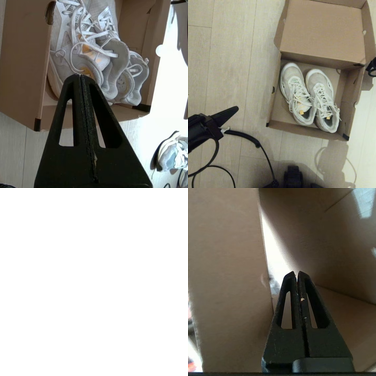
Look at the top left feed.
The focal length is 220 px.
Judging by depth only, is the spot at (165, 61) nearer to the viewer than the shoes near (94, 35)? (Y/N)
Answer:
N.
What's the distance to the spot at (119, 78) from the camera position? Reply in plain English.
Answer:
Its depth is about 37.9 cm.
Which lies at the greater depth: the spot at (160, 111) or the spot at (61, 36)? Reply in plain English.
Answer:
The more distant is the spot at (160, 111).
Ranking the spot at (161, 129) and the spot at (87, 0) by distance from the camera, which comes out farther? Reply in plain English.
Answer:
That would be the spot at (161, 129).
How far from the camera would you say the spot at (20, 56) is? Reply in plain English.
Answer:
Its depth is about 26.5 cm.
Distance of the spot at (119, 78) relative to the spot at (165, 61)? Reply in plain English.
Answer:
Best guess: 44.3 cm.
